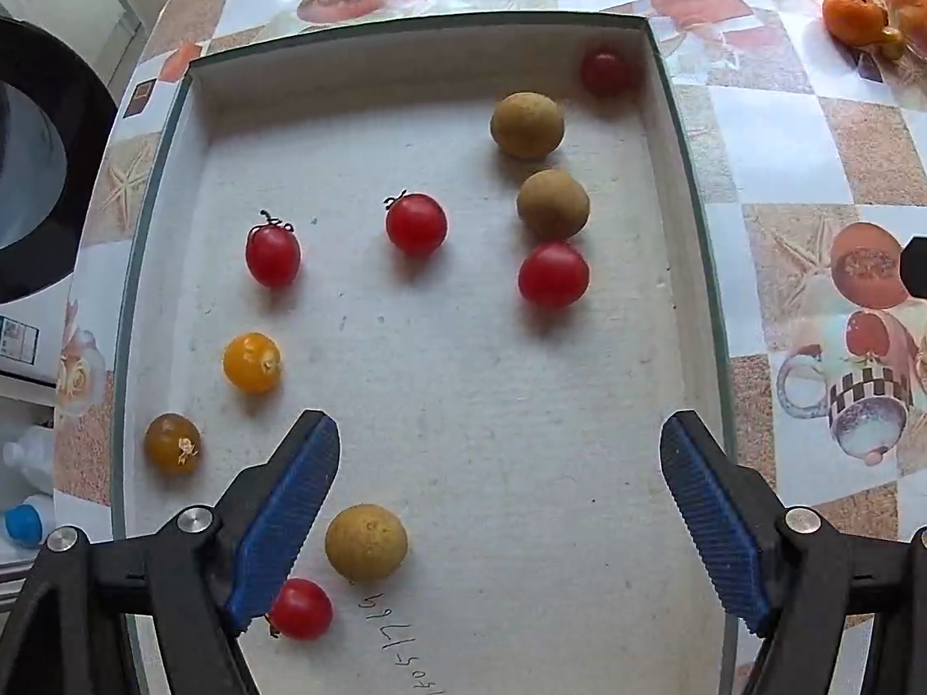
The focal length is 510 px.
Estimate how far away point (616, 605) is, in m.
0.147
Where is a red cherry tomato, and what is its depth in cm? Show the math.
Pixel: (555, 274)
Opposite edges: (529, 301), (577, 252)
Apparent size = sqrt((577 - 529)^2 + (301 - 252)^2) = 69 px
True size ≈ 2.3 cm
Distance = focal length * true size / apparent size = 510 * 2.3 / 69 = 17.0 cm
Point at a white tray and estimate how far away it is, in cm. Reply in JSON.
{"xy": [550, 596], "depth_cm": 14.9}
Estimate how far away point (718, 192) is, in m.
0.197
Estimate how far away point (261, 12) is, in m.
0.241
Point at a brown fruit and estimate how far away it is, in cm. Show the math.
Pixel: (550, 200)
Opposite edges: (527, 179), (578, 231)
Apparent size = sqrt((578 - 527)^2 + (231 - 179)^2) = 73 px
True size ≈ 2.6 cm
Distance = focal length * true size / apparent size = 510 * 2.6 / 73 = 18.2 cm
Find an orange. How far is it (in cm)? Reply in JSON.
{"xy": [851, 15], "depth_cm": 20.4}
